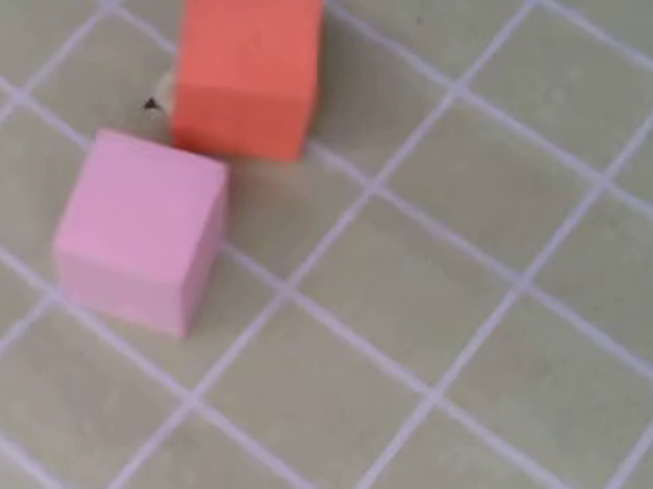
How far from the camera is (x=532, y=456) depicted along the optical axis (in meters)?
0.332

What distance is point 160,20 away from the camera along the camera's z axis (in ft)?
1.239

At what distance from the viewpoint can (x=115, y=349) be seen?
33.3 cm

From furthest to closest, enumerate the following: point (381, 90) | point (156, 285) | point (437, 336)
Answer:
1. point (381, 90)
2. point (437, 336)
3. point (156, 285)

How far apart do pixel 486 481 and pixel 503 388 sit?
2.6 centimetres

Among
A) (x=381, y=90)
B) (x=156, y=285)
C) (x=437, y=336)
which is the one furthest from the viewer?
(x=381, y=90)

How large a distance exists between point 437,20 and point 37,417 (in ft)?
0.540

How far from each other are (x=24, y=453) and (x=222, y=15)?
0.124 meters

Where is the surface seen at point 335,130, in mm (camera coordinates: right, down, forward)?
(2, -32, 368)

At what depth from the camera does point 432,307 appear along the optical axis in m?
0.347

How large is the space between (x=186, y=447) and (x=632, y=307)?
0.407 ft

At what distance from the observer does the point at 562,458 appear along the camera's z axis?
333mm

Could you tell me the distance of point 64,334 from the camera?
334mm

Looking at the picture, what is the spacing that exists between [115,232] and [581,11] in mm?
162

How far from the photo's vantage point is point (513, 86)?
14.92 inches

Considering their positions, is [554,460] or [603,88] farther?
[603,88]

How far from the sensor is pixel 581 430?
0.336 m

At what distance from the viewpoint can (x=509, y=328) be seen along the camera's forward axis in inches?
13.64

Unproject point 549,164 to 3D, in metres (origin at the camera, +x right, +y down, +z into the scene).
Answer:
(0.061, -0.022, 0.369)

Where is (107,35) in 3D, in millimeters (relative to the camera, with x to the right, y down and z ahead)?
(-63, -61, 374)

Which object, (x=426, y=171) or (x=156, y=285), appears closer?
(x=156, y=285)

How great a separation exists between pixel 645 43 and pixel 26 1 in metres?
0.179

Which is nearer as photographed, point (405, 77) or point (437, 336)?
point (437, 336)
